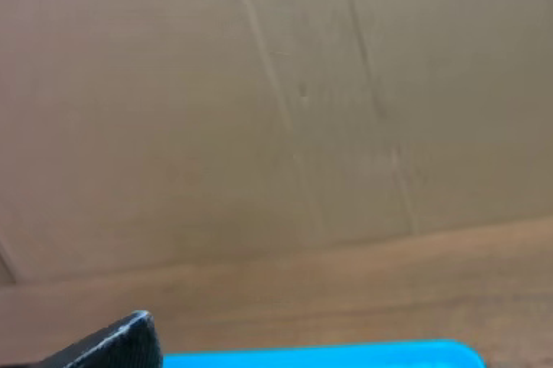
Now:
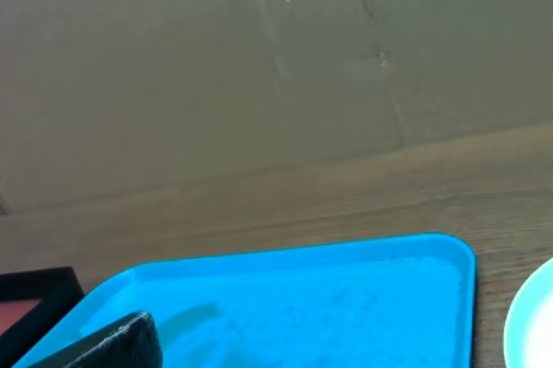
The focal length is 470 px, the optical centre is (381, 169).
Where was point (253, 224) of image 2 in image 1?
[268, 314]
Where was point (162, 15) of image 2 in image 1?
[186, 107]
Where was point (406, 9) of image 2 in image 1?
[416, 111]
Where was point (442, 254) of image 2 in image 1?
[454, 362]
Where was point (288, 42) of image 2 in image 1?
[304, 136]
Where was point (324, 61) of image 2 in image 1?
[338, 154]
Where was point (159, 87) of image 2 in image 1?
[179, 171]
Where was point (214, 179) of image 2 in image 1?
[227, 258]
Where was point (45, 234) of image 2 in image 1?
[59, 311]
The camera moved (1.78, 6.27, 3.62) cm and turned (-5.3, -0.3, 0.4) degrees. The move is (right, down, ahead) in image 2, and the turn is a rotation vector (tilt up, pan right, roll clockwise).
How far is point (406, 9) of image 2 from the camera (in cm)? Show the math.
Same point in image 1: (416, 111)
Lens distortion: small
With the camera's turn undone = (416, 111) rotated by (5.3, 0.3, -0.4) degrees = (418, 66)
Parallax in y = 66 - 9 = 57 px
Pixels from centre = 66 - 169 = -103 px
Depth = (focal length × move down - pixels from centre × move ahead) / parallax = (470 × 6.27 - (-103) × 3.62) / 57 = (2946.9 - (-372.86)) / 57 = 3319.76 / 57 = 58.2 cm
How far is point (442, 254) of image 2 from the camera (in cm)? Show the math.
Same point in image 1: (454, 362)
Lens distortion: small
With the camera's turn undone = (454, 362) rotated by (5.3, 0.3, -0.4) degrees = (455, 313)
Parallax in y = 313 - 254 = 59 px
Pixels from centre = 313 - 169 = 144 px
Depth = (focal length × move down - pixels from centre × move ahead) / parallax = (470 × 6.27 - 144 × 3.62) / 59 = (2946.9 - 521.28) / 59 = 2425.62 / 59 = 41.1 cm
